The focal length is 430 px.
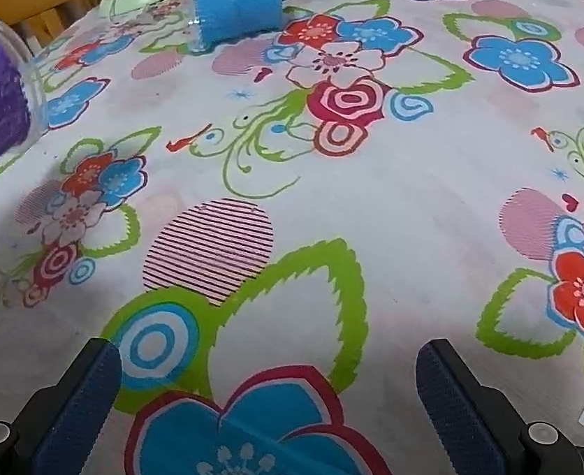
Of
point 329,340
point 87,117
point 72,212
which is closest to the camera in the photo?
point 329,340

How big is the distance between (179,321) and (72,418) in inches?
3.30

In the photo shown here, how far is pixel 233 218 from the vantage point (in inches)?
7.62

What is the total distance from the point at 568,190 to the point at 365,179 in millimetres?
97

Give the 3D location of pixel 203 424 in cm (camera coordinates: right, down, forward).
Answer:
(-2.9, 6.2, 13.1)

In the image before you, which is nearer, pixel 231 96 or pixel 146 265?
pixel 146 265

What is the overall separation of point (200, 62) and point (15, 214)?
0.19 meters

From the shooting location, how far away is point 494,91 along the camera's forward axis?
0.22 metres

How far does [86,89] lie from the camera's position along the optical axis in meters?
0.35

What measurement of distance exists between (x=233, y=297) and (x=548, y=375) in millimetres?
119

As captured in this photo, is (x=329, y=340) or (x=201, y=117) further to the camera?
(x=201, y=117)

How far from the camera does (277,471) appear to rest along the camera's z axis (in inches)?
4.61

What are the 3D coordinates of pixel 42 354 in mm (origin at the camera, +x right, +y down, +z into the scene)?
(-109, 52, 161)

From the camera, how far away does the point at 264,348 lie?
0.15m

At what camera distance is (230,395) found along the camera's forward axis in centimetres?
13.8

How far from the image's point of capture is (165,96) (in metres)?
0.29

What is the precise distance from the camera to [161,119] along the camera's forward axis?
270mm

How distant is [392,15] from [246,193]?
23.0 centimetres

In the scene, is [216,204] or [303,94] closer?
[216,204]

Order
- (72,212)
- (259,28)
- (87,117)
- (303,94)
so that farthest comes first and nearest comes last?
(259,28) > (87,117) > (303,94) > (72,212)

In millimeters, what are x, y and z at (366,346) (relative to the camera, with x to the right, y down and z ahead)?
(25, 37, 141)

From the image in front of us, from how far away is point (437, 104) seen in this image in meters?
0.22

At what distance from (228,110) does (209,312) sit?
0.15 metres
